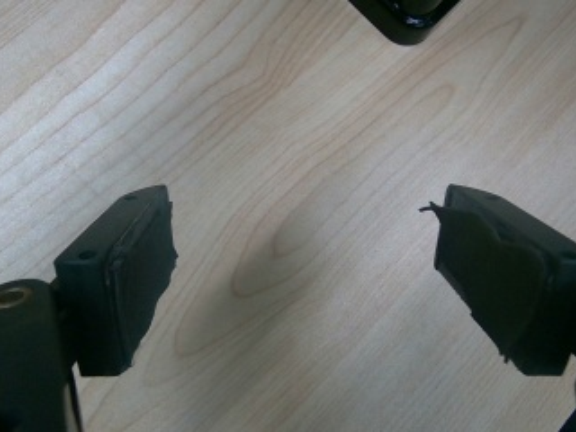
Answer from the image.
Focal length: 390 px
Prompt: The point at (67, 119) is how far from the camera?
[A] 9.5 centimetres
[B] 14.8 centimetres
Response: B

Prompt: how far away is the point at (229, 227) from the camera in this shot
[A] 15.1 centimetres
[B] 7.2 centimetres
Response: A

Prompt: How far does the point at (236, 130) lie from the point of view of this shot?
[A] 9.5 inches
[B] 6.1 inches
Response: B

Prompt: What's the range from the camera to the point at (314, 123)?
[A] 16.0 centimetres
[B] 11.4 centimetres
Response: A

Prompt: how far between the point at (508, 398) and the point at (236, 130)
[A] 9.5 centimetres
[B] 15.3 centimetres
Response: B

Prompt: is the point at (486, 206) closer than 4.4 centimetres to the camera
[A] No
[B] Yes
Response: A

